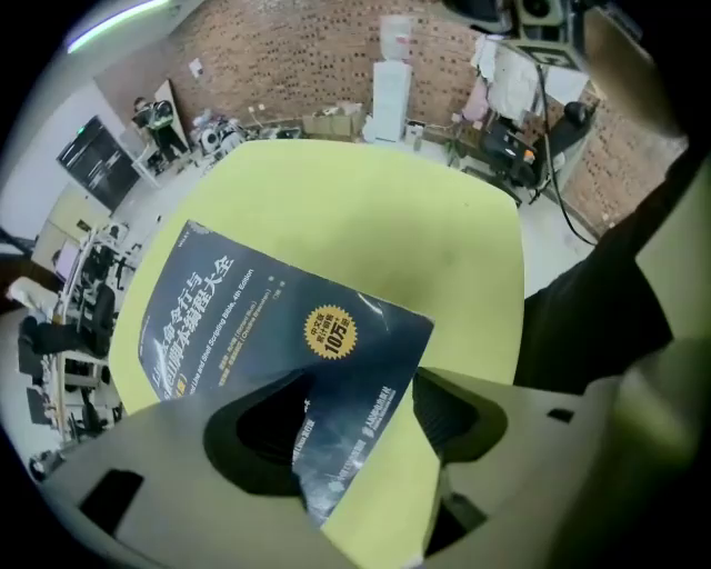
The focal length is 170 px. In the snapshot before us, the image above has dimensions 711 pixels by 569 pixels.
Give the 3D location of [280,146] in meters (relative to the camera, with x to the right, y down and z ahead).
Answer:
(-0.147, -0.259, 0.246)

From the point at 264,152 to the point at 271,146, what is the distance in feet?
0.077

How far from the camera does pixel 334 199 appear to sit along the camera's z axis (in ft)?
0.642

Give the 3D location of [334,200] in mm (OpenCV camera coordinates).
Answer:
(-30, -103, 195)

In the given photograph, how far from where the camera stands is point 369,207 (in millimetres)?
190

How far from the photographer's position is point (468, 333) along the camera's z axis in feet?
0.484

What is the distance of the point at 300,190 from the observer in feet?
0.666

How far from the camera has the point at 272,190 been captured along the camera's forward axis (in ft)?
0.677

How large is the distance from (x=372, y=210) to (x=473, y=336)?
17.7 cm

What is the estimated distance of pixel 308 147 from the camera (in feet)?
0.772

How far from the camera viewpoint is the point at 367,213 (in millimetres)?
188

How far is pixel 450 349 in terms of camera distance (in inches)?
5.67

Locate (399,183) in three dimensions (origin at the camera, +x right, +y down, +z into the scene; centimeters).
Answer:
(5.4, -13.4, 20.2)

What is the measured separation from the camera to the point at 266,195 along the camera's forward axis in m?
0.205

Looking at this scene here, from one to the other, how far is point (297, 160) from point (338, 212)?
0.139 metres
